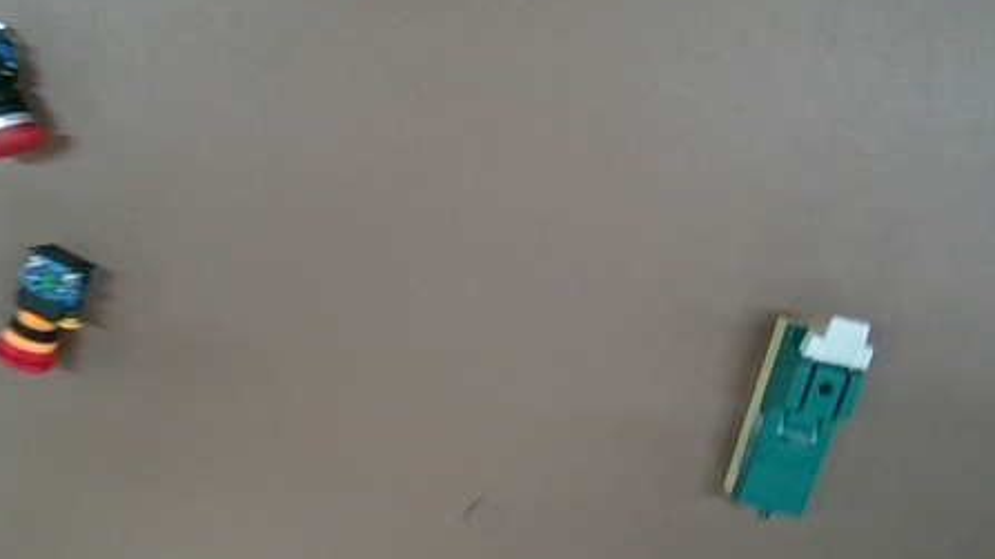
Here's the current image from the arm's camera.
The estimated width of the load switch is 5.3 cm.
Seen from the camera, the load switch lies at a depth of 51.4 cm.
